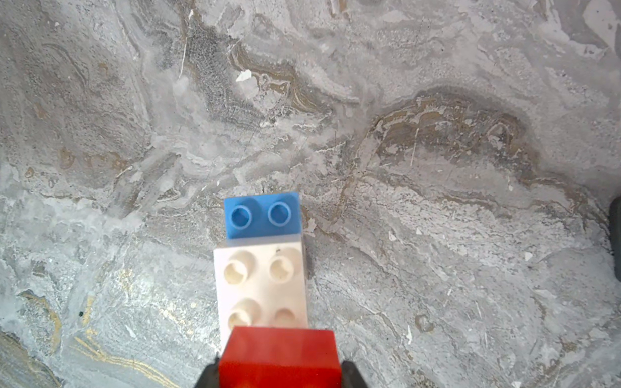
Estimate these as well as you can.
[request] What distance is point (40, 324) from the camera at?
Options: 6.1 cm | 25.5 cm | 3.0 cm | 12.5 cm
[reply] 25.5 cm
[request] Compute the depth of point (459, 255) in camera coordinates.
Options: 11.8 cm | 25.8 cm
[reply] 25.8 cm
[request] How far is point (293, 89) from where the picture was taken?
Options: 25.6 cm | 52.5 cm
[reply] 25.6 cm
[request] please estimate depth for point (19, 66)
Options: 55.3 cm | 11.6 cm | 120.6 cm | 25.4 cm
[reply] 25.4 cm
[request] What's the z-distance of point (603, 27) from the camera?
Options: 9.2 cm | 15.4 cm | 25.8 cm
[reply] 25.8 cm
